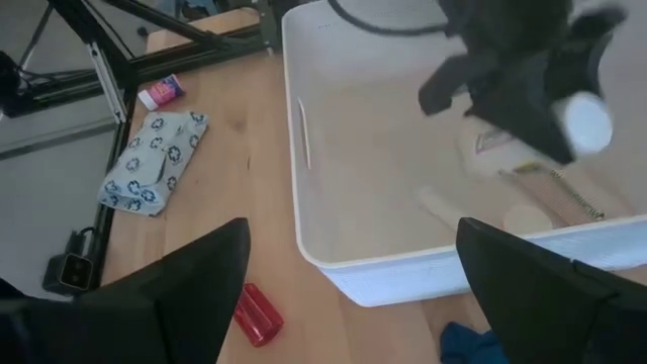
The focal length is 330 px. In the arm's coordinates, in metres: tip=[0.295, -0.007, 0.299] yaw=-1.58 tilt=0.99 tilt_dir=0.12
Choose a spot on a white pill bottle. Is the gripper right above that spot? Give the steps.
White pill bottle: pixel (580, 120)
Spot straight below the gripper: (381, 353)
Error right in the image ≈ 0.162 m
Error up in the image ≈ 0.122 m
Image right, in the arm's axes = (cos(yaw), sin(yaw)) = (cos(-1.58), sin(-1.58)) = (-0.009, -1.000)
Image up, in the arm's axes = (-sin(yaw), cos(yaw)) = (1.000, -0.009)
Move = error right * image right + error up * image up = 0.162 * (-0.009, -1.000) + 0.122 * (1.000, -0.009) = (0.121, -0.163) m
Target = tip + move = (0.295, -0.007) + (0.121, -0.163) = (0.416, -0.170) m
Length of the move = sqrt(0.121^2 + (-0.163)^2) = 0.203 m
Lined up (within 0.02 m)? 0.203 >= 0.02, so no
